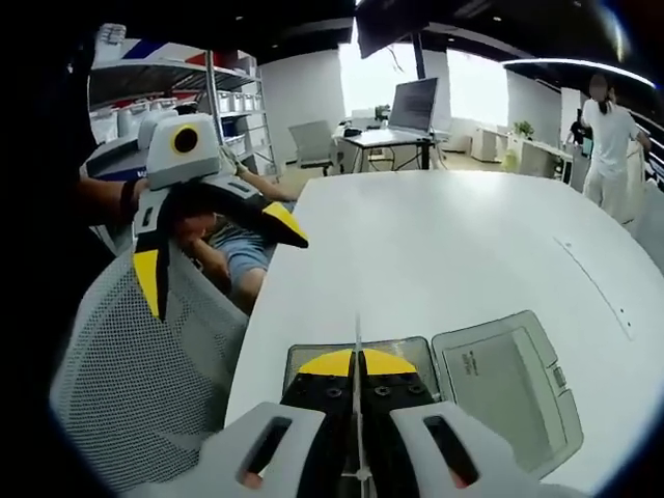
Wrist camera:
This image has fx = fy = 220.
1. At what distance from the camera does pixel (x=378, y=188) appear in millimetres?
About 574 mm
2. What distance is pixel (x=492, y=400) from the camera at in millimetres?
About 114 mm
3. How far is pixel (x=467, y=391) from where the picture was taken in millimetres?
About 127 mm
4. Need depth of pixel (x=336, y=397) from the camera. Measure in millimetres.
About 66 mm
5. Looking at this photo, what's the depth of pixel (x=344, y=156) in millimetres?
About 2465 mm
